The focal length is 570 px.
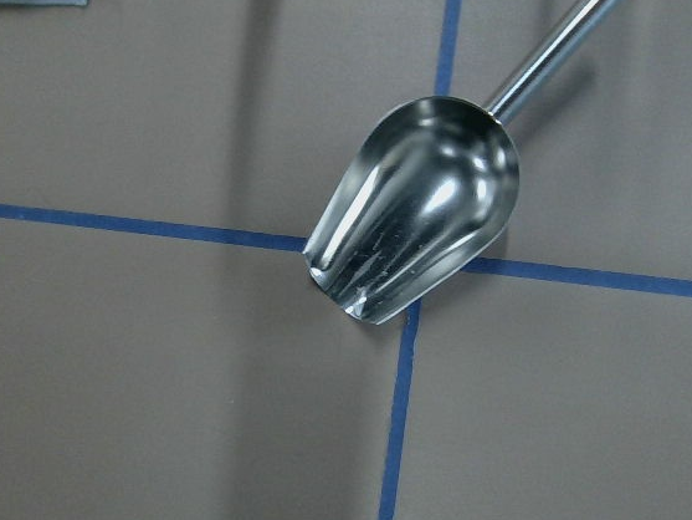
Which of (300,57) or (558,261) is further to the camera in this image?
(300,57)

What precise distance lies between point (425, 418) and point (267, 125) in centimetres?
22.3

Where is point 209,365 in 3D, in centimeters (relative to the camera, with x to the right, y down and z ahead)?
(-9.4, 7.2, 39.2)

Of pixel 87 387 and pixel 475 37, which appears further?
pixel 87 387

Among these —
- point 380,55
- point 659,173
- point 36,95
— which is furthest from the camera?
point 36,95

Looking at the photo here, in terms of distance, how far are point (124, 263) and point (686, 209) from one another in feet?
1.21

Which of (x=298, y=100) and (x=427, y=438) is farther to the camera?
(x=298, y=100)

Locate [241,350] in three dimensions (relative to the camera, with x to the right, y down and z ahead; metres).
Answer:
(-0.071, 0.061, 0.390)

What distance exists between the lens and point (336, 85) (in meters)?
0.39

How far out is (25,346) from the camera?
0.41 m

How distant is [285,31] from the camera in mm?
397

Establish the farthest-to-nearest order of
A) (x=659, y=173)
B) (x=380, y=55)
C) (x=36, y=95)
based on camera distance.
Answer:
(x=36, y=95), (x=380, y=55), (x=659, y=173)

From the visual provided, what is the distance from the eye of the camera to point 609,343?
0.36 metres

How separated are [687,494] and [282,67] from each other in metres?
0.37

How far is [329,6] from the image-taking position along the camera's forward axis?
39.3 centimetres

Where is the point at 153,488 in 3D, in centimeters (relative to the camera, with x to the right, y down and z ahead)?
(-13.3, 15.8, 39.3)

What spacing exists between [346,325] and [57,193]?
0.23m

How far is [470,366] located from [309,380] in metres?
0.10

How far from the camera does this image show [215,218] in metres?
0.40

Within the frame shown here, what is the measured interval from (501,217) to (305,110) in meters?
0.15

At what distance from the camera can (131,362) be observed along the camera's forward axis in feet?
1.31

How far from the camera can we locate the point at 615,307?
0.36 meters

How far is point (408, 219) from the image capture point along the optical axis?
35.6cm
